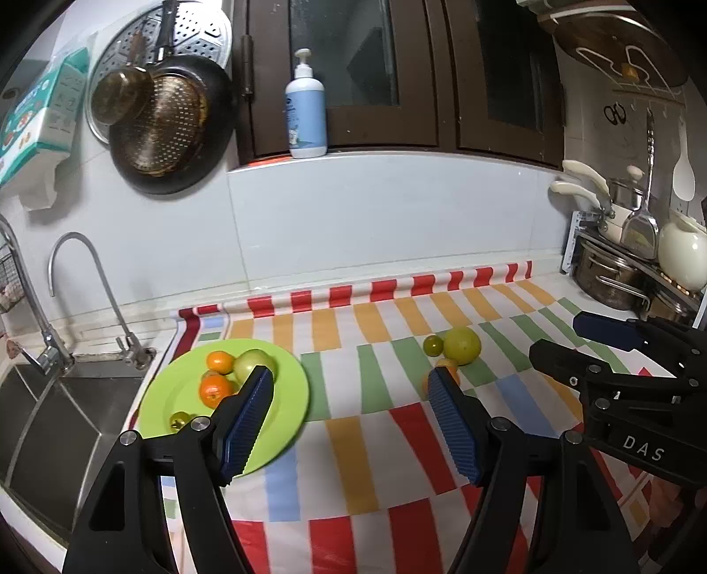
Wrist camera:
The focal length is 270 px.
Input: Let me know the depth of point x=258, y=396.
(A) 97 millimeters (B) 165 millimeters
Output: A
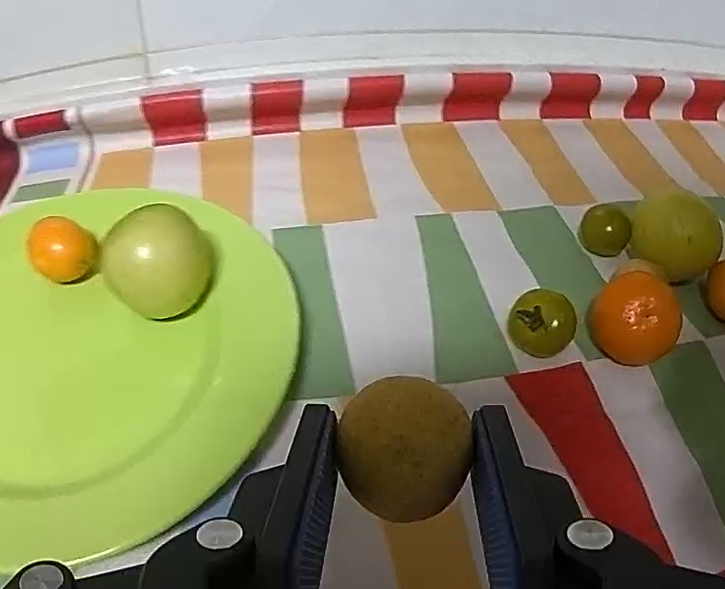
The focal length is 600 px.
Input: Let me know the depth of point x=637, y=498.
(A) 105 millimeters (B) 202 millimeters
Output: B
